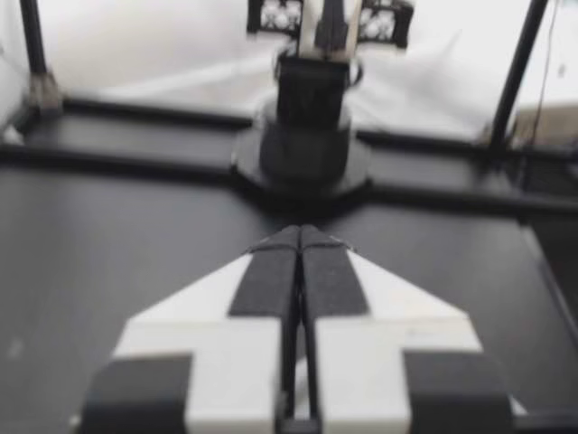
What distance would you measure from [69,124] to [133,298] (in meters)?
0.411

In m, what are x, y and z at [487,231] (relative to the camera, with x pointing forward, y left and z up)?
(0.761, -0.238, -0.023)

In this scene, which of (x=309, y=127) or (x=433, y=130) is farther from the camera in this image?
(x=433, y=130)

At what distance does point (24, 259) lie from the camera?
62.6 cm

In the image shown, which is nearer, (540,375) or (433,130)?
(540,375)

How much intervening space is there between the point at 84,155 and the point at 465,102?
633 mm

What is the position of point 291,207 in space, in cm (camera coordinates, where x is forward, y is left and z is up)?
(75.8, 2.1, 0.8)

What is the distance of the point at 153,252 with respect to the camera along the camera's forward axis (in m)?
0.658

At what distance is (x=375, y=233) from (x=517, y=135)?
48.8 centimetres

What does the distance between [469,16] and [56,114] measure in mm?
679

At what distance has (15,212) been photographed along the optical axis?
2.269 ft

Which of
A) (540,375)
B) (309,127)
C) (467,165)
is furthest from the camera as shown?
(467,165)

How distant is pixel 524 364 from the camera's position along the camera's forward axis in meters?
0.576

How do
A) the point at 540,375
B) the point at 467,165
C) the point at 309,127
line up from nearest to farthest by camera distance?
the point at 540,375, the point at 309,127, the point at 467,165

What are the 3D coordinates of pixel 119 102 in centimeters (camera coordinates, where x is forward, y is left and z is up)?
(93.0, 30.2, 18.0)

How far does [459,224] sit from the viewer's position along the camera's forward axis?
76.7 cm

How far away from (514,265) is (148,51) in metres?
0.692

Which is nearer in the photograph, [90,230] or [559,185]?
[90,230]

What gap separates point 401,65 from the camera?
3.351 feet

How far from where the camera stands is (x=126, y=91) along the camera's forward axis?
3.340 feet

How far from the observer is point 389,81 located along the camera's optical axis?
104.4 cm

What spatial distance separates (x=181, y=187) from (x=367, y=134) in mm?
324

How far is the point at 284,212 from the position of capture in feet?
2.456
